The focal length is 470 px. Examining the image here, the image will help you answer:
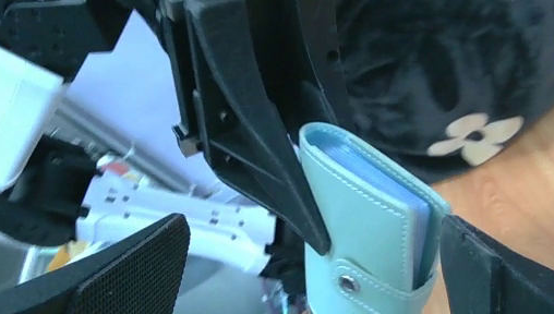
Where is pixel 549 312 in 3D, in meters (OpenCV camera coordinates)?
(0.043, 0.025, 0.070)

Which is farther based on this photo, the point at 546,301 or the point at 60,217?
the point at 60,217

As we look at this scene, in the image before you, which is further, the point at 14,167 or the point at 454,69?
the point at 454,69

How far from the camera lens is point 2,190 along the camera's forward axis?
431mm

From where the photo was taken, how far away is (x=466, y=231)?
11.8 centimetres

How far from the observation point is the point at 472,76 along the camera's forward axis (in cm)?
47.0

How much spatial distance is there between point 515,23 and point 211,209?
14.43 inches

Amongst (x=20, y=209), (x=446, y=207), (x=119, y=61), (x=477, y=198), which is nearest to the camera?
(x=446, y=207)

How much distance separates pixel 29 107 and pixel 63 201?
138mm

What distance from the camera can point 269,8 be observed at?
0.209 meters

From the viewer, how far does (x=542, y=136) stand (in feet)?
1.785

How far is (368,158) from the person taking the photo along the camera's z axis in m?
0.194

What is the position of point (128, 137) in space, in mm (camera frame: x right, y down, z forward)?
(-245, -32, 820)

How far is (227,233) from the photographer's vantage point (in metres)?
0.503

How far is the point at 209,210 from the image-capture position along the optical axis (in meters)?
0.513

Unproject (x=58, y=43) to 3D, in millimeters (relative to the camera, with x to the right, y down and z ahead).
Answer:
(-131, -69, 301)

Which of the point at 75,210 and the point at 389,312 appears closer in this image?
the point at 389,312

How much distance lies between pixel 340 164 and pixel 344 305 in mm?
69

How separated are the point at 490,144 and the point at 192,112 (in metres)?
0.435

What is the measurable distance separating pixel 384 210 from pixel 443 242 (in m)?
0.033

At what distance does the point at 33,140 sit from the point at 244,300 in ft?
1.368

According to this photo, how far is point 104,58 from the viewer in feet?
2.343

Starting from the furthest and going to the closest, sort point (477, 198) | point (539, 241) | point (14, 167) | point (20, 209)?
point (477, 198), point (539, 241), point (20, 209), point (14, 167)
